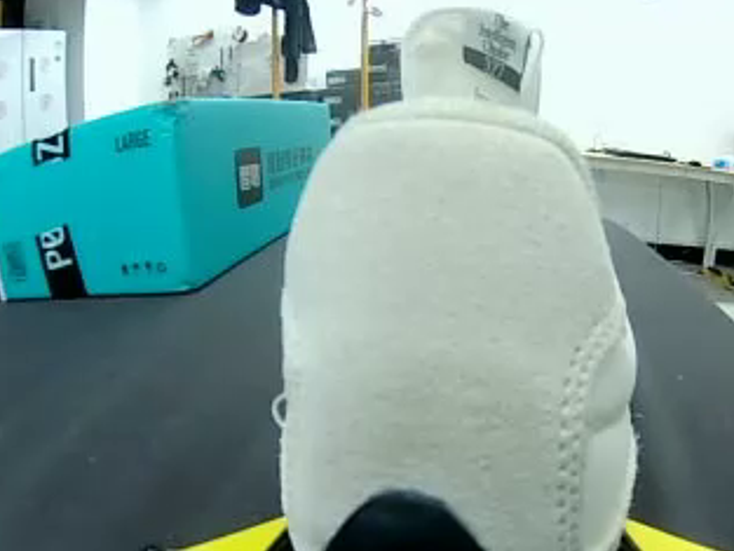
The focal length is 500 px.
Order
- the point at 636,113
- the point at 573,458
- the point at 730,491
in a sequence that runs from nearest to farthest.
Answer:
the point at 573,458 → the point at 730,491 → the point at 636,113

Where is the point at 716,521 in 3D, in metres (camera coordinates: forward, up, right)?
(0.118, -0.079, 0.115)

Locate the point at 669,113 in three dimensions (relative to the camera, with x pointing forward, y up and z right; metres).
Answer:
(2.638, 1.127, 1.869)

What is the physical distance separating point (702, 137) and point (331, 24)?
2549mm

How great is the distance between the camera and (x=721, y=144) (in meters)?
2.581

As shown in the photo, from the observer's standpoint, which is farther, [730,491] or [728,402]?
[728,402]

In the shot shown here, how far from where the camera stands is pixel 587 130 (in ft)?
9.269

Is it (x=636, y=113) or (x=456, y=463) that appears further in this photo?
(x=636, y=113)

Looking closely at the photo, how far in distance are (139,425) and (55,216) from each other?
297mm

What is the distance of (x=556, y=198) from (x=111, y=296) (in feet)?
1.433

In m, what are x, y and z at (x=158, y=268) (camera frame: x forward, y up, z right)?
(0.394, 0.011, -0.177)

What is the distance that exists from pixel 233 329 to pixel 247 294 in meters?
0.071

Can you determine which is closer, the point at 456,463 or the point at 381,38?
the point at 456,463

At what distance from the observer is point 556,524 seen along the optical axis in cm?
6.1

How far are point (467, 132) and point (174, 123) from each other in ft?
1.126

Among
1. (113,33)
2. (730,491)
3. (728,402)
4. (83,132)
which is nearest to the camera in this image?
(730,491)

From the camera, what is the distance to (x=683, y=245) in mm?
2933

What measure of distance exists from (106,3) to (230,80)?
49.34 inches

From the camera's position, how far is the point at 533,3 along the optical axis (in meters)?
2.682

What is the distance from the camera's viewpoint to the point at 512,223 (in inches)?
2.63

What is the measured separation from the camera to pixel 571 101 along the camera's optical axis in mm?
2803

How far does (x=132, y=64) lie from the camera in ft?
11.006

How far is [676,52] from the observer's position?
98.71 inches
